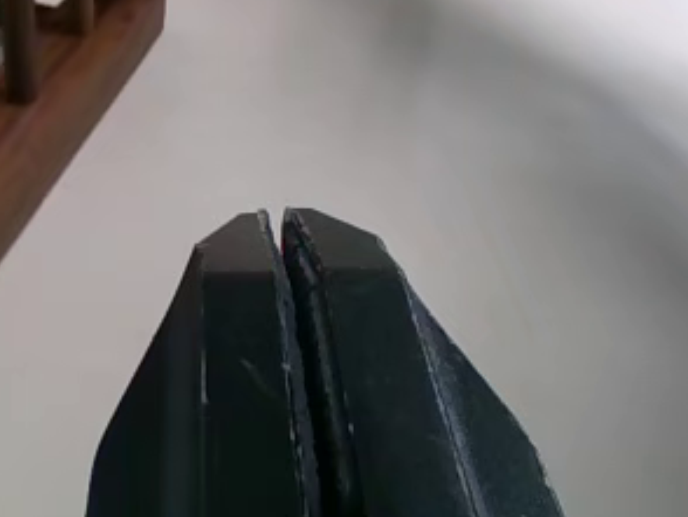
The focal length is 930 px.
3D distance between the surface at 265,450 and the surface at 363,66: 24.6 cm
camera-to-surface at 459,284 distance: 22.8 cm
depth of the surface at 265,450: 6.5 cm
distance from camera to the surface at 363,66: 29.9 cm
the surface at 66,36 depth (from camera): 24.7 cm
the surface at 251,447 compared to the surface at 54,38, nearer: the surface at 251,447
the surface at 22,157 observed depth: 20.6 cm
